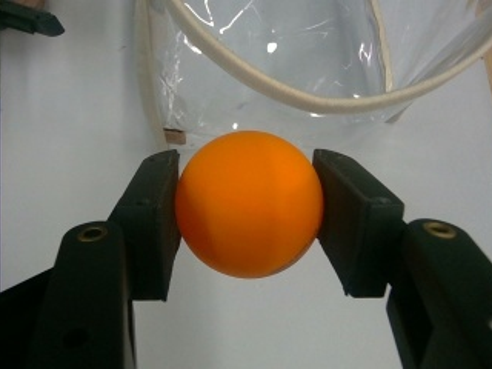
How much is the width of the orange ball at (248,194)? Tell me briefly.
Just about 4.2 cm.
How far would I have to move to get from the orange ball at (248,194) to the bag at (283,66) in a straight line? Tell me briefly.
Just about 28.7 cm.
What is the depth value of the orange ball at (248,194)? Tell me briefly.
8.8 cm, roughly.
